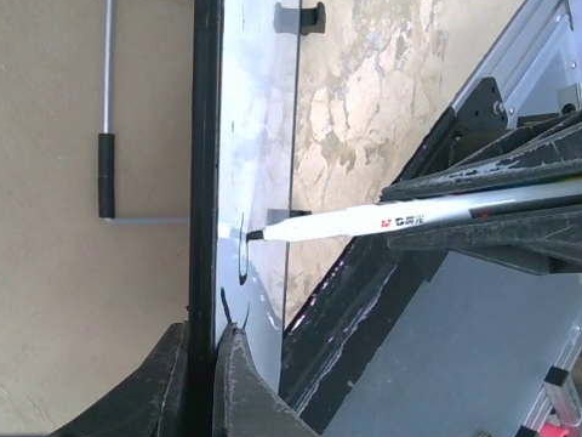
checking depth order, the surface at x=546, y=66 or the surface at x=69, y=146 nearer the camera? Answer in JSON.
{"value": "surface at x=69, y=146"}
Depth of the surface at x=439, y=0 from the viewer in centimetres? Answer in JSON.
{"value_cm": 54.4}
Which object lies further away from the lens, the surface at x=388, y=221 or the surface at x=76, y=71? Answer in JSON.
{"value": "surface at x=76, y=71"}
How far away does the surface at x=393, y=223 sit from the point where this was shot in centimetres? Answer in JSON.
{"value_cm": 17.7}
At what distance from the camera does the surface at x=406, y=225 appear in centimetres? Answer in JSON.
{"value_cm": 17.9}
